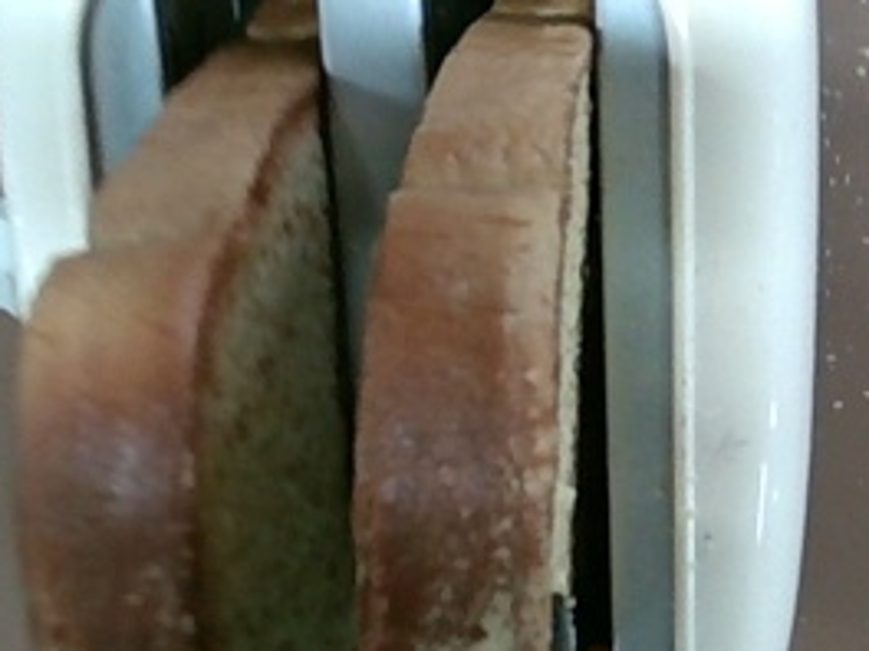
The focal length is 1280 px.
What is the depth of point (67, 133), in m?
0.196
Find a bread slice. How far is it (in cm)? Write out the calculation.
Position in the image: (465, 415)
Edges: (357, 461), (571, 472)
Size in pixels = sqrt((571 - 357)**2 + (472 - 461)**2) = 214 px
True size ~ 2.1 cm
Distance = focal length * true size / size in pixels = 1280 * 2.1 / 214 = 12.6 cm
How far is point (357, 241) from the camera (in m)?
0.198
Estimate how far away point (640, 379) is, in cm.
19.5
